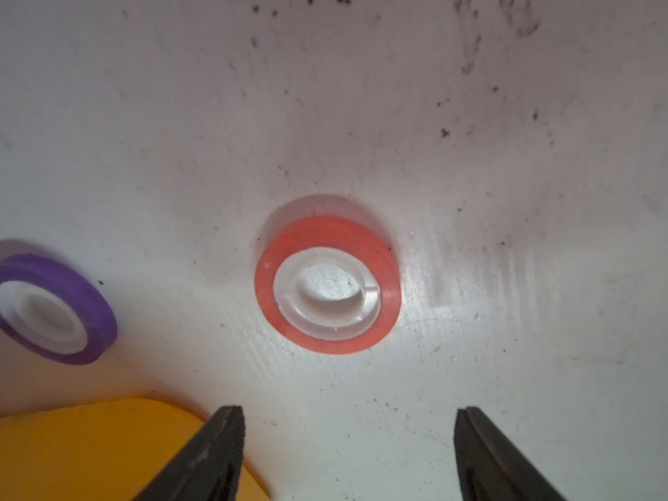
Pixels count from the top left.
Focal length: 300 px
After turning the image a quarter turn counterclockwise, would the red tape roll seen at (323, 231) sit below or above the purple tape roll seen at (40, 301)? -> above
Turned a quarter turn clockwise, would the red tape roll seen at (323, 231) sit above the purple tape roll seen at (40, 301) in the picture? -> no
